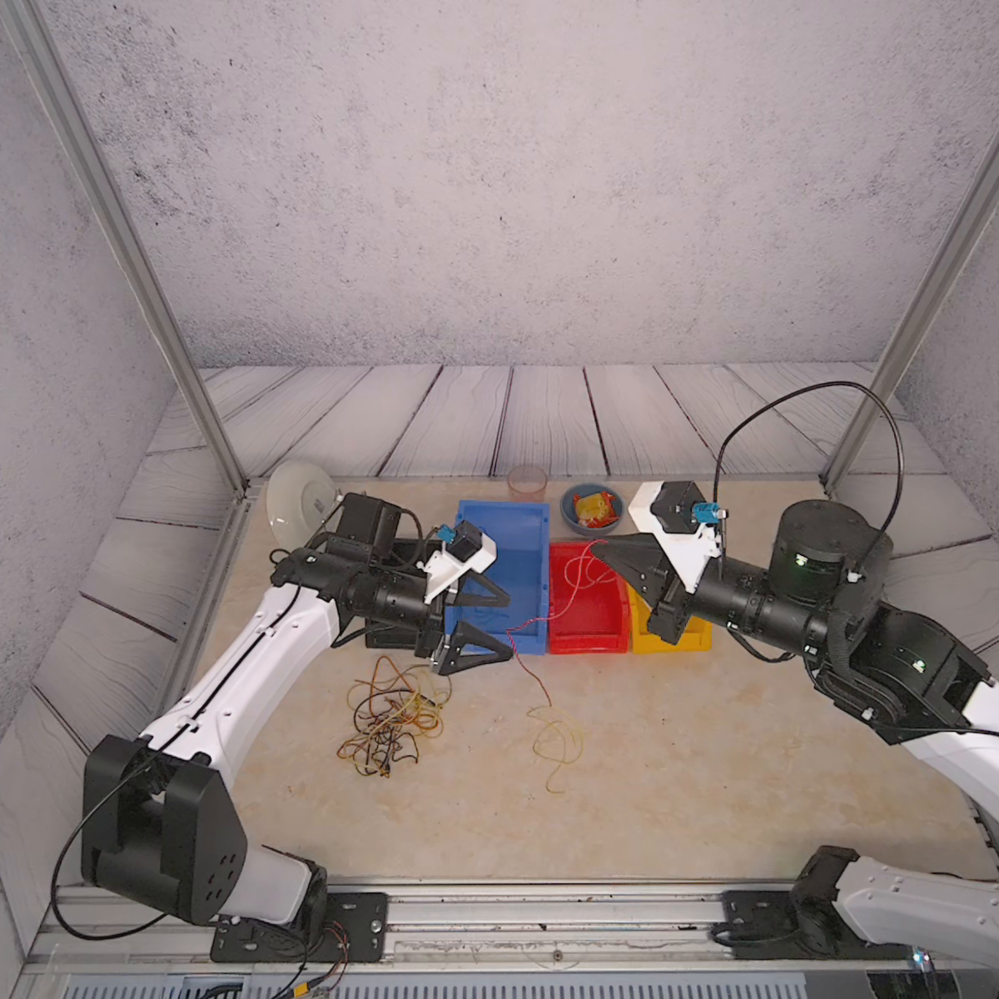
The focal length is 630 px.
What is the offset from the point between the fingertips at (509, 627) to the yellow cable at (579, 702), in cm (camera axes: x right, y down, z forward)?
10.9, 15.1, 23.5
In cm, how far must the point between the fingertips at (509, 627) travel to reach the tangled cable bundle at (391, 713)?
29.7
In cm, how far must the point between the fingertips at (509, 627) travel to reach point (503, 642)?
3.7
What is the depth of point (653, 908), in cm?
76.2
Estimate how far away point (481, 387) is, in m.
1.112
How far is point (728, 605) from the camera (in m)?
0.496
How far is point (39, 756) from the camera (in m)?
0.743
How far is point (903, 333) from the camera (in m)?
1.010
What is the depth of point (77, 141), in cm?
79.3
